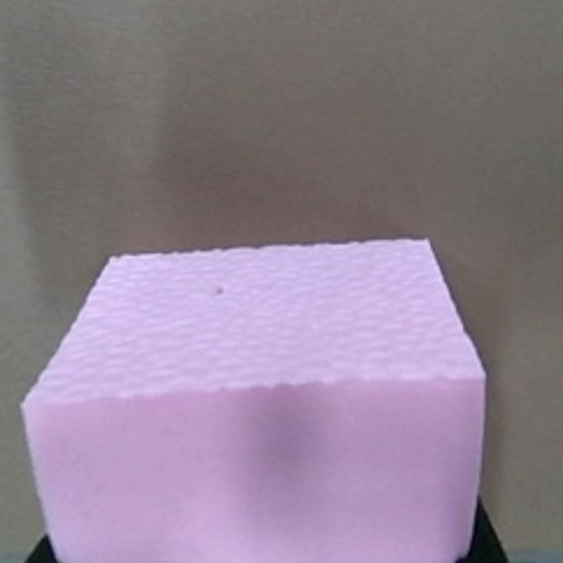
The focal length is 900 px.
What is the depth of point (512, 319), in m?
0.17
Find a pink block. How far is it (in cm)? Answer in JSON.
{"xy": [252, 419], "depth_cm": 11.4}
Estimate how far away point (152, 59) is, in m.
0.16
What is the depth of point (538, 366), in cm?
17.5
